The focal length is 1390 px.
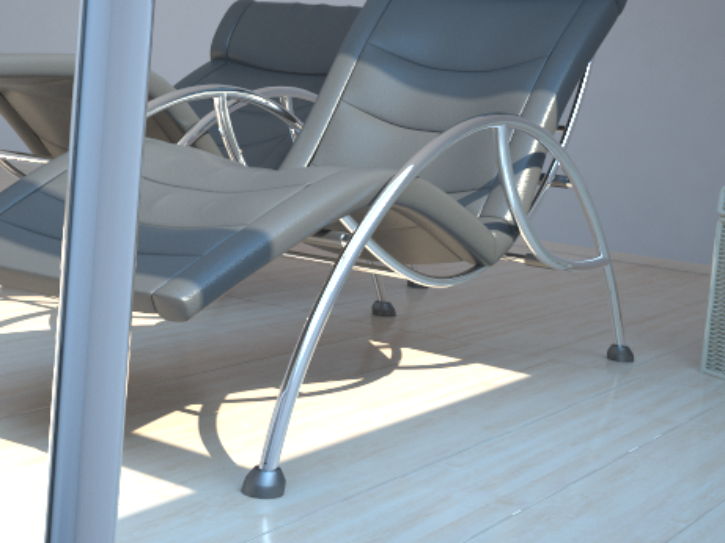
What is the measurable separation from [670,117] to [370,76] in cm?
264

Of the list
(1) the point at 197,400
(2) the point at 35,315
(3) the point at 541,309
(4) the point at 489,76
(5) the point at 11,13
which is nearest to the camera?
(1) the point at 197,400

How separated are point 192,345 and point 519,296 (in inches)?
64.1

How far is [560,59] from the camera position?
11.3 feet

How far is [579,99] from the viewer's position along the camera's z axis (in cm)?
352

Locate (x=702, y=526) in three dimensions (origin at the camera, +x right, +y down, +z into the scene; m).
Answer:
(0.59, 0.44, 2.46)

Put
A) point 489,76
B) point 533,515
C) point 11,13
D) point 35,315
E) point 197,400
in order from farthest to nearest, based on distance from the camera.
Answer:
point 11,13
point 35,315
point 489,76
point 197,400
point 533,515

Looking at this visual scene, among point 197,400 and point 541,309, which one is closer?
point 197,400

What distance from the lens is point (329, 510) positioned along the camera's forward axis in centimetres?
236

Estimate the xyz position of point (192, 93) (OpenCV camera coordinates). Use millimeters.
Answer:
(-403, -422, 3287)

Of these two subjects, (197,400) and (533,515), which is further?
(197,400)

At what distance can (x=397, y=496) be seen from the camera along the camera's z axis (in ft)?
8.10

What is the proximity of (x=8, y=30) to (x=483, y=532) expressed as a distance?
6.28 metres

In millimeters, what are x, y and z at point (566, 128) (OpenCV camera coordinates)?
(514, -360, 3499)

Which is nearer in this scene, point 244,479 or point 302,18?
point 244,479

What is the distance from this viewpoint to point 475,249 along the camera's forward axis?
308 cm

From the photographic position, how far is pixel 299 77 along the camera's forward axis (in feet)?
15.3

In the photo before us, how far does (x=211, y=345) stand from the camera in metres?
3.60

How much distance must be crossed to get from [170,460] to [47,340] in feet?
3.38

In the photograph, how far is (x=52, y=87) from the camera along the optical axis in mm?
3542

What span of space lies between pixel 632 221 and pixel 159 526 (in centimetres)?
419

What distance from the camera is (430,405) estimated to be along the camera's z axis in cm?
317

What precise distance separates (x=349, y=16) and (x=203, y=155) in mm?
1788
